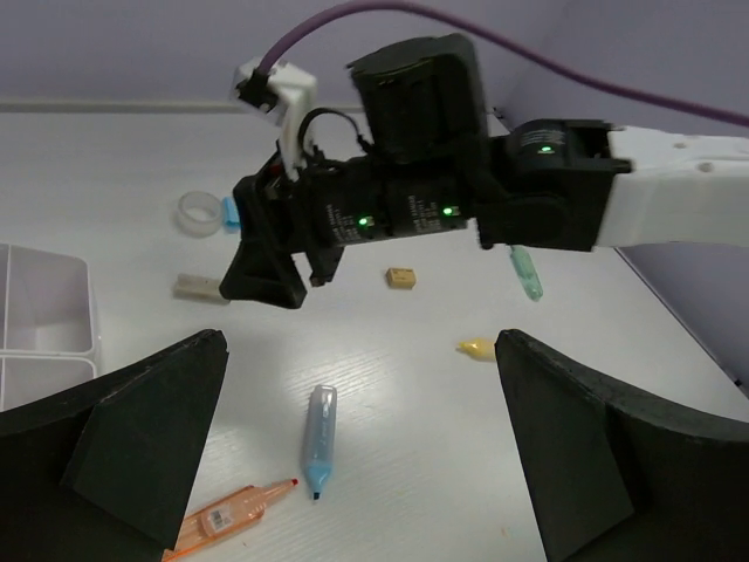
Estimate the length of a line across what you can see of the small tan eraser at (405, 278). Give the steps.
Actual size ≈ 3.7 cm
Endpoints: (386, 278), (416, 278)
Size in the image = 416 - 386 = 30 px
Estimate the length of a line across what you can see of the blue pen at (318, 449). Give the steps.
Actual size ≈ 10.1 cm
Endpoints: (315, 499), (323, 386)
Size in the image = sqrt((323 - 315)^2 + (499 - 386)^2) = 113 px
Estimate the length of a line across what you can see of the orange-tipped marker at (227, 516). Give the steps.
Actual size ≈ 2.6 cm
Endpoints: (219, 500), (235, 531)
Size in the image = sqrt((235 - 219)^2 + (531 - 500)^2) = 35 px
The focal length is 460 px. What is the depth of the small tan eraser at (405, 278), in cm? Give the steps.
Distance = focal length * actual size / size in the image = 460 * 3.7 / 30 = 56.7 cm
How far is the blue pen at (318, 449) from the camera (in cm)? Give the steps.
Distance = focal length * actual size / size in the image = 460 * 10.1 / 113 = 41.1 cm
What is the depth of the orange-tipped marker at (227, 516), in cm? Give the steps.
Distance = focal length * actual size / size in the image = 460 * 2.6 / 35 = 34.2 cm
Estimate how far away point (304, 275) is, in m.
0.49
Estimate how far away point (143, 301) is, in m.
0.44
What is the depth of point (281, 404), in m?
0.42
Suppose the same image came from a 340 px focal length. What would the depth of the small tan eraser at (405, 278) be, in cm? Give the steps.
Distance = focal length * actual size / size in the image = 340 * 3.7 / 30 = 41.9 cm
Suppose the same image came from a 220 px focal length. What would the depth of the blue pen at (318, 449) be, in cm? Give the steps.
Distance = focal length * actual size / size in the image = 220 * 10.1 / 113 = 19.7 cm
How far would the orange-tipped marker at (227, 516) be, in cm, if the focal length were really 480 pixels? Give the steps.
Distance = focal length * actual size / size in the image = 480 * 2.6 / 35 = 35.7 cm
